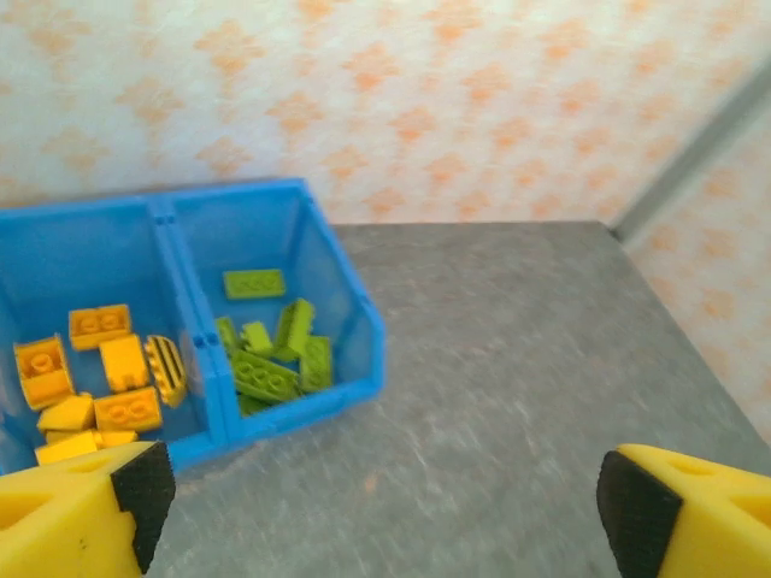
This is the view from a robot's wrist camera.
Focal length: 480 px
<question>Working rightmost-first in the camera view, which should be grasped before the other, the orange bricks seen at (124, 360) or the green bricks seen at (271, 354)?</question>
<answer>the green bricks</answer>
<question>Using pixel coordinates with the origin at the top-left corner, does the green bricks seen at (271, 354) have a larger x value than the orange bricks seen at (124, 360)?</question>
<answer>yes</answer>
